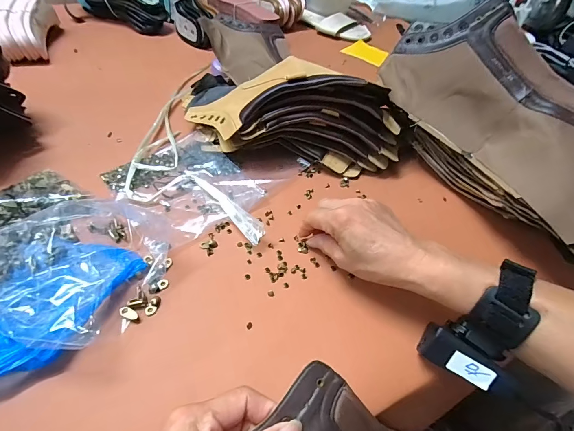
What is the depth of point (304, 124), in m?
0.388
